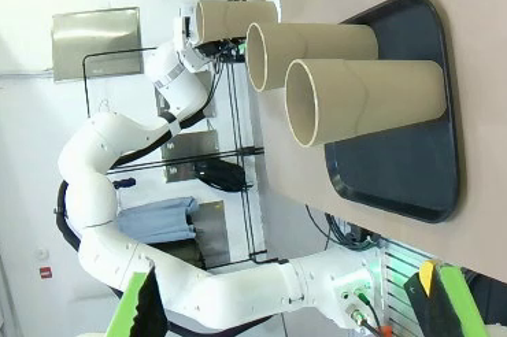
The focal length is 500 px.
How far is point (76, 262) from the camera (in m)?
4.031
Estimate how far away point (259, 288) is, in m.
0.967
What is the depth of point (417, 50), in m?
0.551
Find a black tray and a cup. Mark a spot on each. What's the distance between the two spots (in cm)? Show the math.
Black tray: at (399, 170), depth ≈ 62.5 cm
Cup: at (274, 45), depth ≈ 57.0 cm
Offset in the image plane ≈ 21.6 cm
Depth offset = 62.5 - 57.0 = 5.5 cm
Distance = √(offset in the image plane² + depth offset²) = √(21.6² + 5.5²) = 22.3 cm
